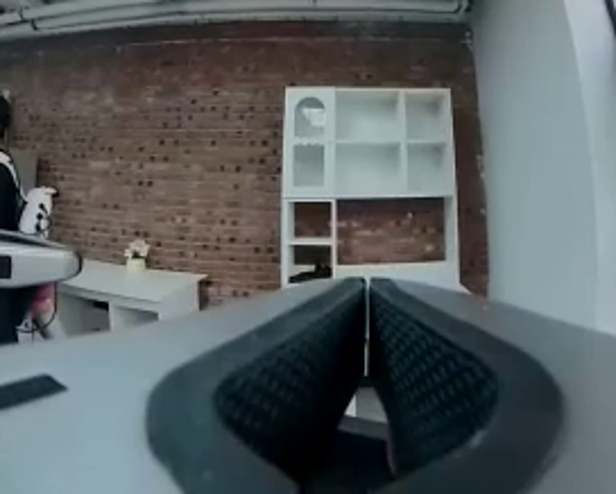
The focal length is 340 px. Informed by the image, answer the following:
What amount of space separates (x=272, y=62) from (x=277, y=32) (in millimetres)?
233

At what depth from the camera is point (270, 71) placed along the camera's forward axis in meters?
2.149

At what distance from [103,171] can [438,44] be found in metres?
2.658

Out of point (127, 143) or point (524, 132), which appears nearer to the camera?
point (524, 132)

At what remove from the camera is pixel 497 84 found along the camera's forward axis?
5.441 feet

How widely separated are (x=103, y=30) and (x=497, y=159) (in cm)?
316.5

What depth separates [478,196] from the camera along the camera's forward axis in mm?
2116

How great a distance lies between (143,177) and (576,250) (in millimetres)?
2608

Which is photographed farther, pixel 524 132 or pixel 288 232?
pixel 288 232

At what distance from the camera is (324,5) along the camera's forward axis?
5.829ft

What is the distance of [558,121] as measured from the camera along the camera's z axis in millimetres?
1141

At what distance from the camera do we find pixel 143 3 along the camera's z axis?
1.867 meters

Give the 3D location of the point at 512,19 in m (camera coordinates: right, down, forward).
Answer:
(1.083, -1.140, 1.298)

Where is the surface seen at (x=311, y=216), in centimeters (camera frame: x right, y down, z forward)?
(2.0, -19.3, 224.6)

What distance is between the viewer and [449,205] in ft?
6.423

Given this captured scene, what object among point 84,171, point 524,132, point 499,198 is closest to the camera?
point 524,132

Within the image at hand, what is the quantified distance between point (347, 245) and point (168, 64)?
183.6cm

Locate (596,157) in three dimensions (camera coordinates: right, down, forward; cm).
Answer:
(106.5, -25.0, 96.9)

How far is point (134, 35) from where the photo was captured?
2.238 metres

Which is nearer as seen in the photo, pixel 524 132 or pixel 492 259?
pixel 524 132

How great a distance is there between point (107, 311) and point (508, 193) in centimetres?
241.4

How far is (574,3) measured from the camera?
0.859 meters

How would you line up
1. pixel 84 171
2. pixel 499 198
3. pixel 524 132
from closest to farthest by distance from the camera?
1. pixel 524 132
2. pixel 499 198
3. pixel 84 171
